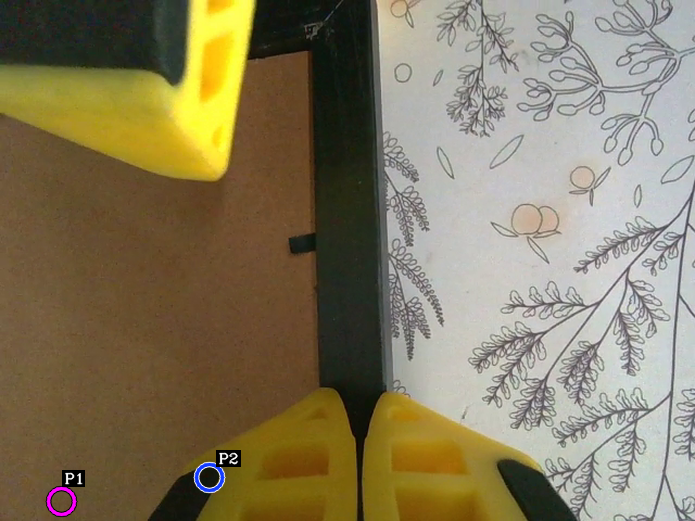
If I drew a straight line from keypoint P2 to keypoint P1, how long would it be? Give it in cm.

11.3 cm

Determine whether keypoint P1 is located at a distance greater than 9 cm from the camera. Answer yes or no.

Yes

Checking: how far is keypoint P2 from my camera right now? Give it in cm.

6.1 cm

